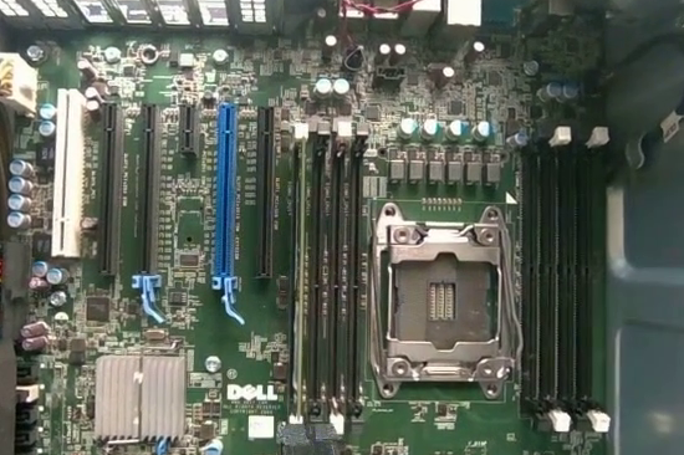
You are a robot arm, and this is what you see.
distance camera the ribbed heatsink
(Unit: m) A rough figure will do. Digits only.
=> 0.25
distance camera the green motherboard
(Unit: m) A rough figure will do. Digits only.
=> 0.26
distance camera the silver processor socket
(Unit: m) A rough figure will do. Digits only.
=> 0.26
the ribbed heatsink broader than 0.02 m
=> Yes
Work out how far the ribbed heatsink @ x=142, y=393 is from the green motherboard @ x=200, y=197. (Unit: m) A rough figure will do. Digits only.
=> 0.11
